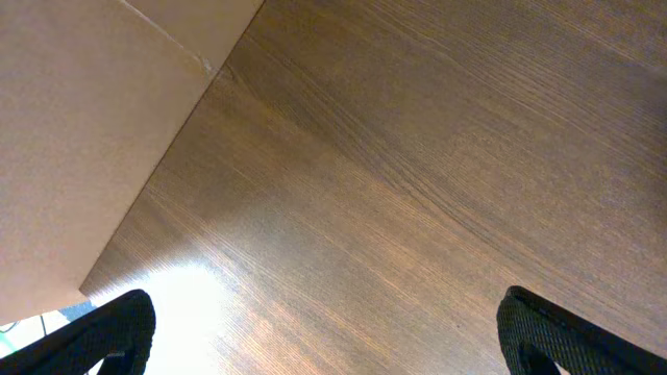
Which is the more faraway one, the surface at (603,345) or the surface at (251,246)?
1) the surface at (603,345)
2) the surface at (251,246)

2) the surface at (251,246)

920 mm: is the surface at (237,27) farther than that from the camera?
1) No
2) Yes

1) No

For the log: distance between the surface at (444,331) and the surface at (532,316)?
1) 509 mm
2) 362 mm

2) 362 mm

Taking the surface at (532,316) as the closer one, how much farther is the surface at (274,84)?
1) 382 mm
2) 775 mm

1) 382 mm

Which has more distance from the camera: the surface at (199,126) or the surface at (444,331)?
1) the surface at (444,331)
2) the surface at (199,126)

2) the surface at (199,126)

